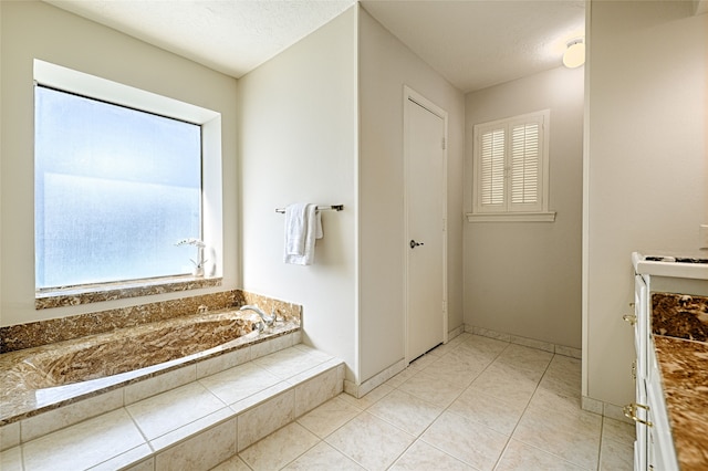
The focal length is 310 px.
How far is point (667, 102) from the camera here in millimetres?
1594

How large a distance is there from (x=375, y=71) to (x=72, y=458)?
251cm

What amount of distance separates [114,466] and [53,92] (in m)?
2.52

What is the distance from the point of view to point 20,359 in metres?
1.75

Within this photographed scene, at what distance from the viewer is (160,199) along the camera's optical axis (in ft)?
9.15

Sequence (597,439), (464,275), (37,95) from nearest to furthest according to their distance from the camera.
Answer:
(597,439)
(37,95)
(464,275)

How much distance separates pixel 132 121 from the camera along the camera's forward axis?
2617mm

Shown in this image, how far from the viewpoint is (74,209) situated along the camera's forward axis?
7.61 feet

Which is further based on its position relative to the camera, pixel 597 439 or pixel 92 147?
pixel 92 147

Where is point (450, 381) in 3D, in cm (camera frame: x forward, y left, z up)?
(222, -70, -105)

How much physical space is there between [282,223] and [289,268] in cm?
37

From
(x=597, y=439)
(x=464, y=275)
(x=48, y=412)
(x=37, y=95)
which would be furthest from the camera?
(x=464, y=275)

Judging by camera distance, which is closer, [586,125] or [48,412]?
[48,412]

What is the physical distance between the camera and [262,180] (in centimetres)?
270

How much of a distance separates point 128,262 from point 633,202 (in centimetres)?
355

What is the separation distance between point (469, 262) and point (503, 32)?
6.60 feet

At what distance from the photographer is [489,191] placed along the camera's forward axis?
3.04 metres

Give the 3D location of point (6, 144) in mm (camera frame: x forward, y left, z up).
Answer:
(1833, 2070, 543)

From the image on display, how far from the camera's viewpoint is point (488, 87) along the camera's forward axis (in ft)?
10.00

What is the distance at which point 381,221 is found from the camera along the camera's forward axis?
7.10ft

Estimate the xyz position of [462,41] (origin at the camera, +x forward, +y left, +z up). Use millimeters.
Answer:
(2309, -816, 1455)

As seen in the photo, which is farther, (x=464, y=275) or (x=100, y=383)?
(x=464, y=275)

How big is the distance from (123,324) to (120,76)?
5.94ft
